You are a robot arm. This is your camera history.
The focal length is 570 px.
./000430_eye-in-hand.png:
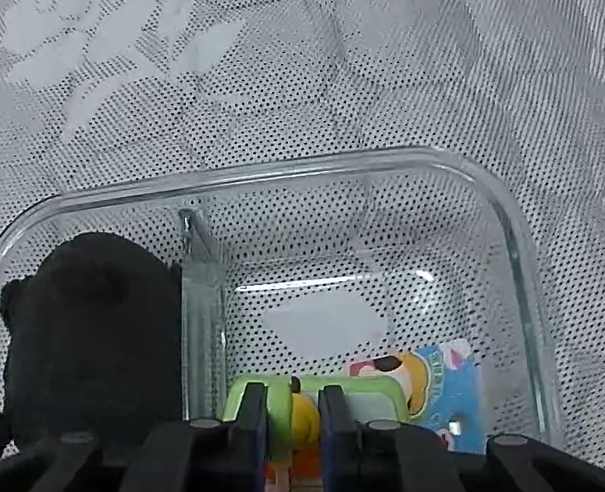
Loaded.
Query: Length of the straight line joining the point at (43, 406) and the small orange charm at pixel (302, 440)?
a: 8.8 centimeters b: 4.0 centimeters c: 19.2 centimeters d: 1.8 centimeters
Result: a
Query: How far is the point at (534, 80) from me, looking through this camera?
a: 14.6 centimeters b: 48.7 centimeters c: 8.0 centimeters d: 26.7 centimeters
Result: d
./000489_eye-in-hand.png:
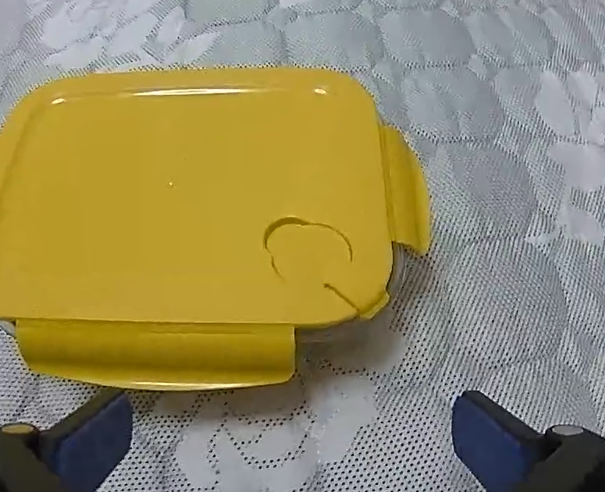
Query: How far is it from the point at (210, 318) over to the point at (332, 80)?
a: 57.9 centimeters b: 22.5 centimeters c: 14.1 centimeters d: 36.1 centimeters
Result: c
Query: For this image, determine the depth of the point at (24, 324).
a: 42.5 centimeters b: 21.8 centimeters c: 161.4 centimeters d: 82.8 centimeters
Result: b
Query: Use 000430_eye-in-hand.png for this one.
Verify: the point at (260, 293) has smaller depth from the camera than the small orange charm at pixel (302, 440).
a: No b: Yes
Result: a
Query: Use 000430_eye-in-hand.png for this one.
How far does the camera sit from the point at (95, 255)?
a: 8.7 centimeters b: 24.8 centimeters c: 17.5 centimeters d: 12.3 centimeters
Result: c
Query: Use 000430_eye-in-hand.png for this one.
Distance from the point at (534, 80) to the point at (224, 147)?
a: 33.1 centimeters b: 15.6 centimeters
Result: b
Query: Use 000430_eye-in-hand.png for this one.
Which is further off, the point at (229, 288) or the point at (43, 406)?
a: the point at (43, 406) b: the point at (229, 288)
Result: b
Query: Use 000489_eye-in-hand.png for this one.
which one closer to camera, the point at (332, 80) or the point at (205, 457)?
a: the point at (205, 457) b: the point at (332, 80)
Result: a
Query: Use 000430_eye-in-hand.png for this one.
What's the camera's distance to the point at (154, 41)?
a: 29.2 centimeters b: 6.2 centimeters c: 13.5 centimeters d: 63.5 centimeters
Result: a
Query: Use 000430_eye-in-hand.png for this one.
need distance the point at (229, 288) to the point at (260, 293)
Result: 1.3 centimeters
